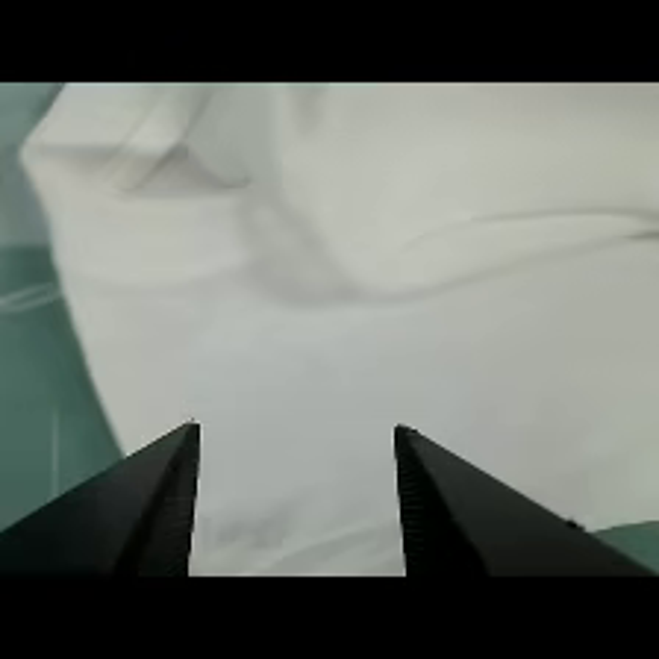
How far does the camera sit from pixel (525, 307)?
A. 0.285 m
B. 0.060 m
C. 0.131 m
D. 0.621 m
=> A
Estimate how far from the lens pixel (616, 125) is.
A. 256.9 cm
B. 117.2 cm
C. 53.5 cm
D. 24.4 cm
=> D
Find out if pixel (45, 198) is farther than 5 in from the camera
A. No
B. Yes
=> B
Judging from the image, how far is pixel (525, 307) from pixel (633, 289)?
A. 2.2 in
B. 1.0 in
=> A
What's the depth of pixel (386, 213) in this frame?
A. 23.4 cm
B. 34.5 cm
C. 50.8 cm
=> A
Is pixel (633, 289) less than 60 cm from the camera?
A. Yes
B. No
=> A
